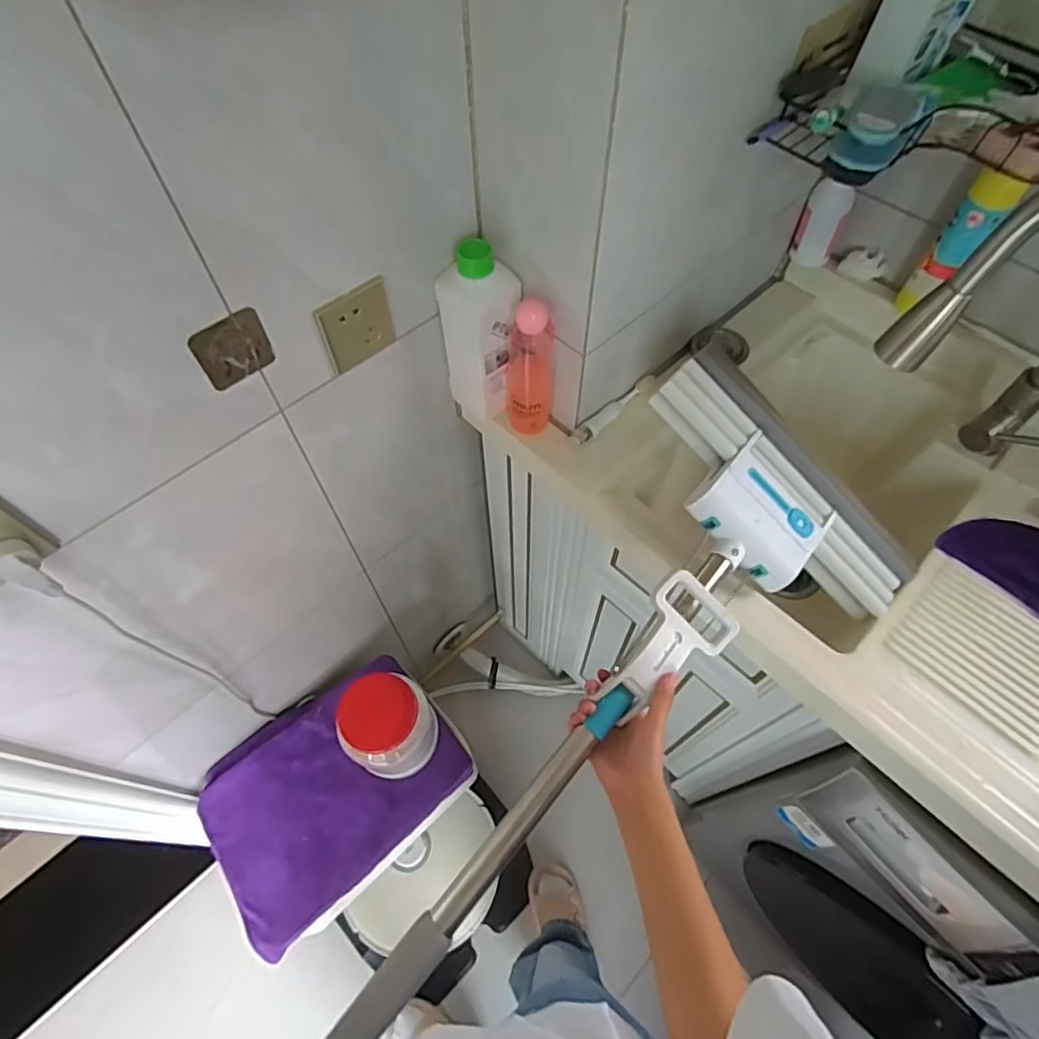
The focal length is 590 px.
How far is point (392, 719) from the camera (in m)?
0.911
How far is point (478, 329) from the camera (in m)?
0.722
